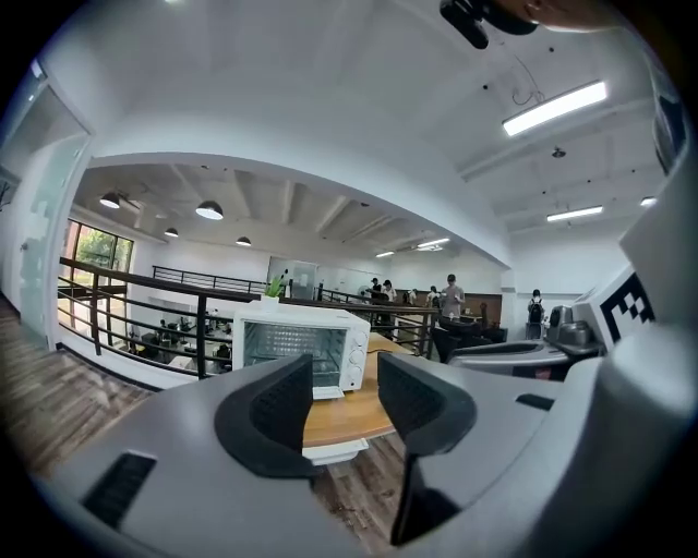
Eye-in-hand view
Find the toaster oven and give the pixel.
(x=301, y=347)
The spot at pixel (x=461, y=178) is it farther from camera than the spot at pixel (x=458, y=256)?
no
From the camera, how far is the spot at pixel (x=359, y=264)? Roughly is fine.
approximately 6.1 meters
